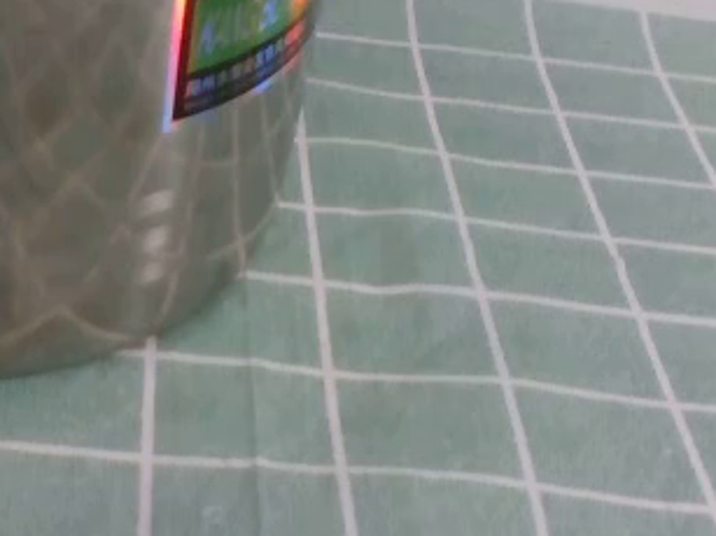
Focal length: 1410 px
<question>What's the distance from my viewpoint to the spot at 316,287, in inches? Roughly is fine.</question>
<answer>around 17 in</answer>
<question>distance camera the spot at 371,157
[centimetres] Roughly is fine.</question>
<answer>around 49 cm</answer>
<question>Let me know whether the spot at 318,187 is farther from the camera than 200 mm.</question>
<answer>yes</answer>
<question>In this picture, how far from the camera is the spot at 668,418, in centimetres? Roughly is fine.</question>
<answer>around 41 cm</answer>
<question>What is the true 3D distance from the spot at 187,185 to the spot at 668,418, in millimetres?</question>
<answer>around 157 mm</answer>
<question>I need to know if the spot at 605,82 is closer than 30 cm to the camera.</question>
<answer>no</answer>
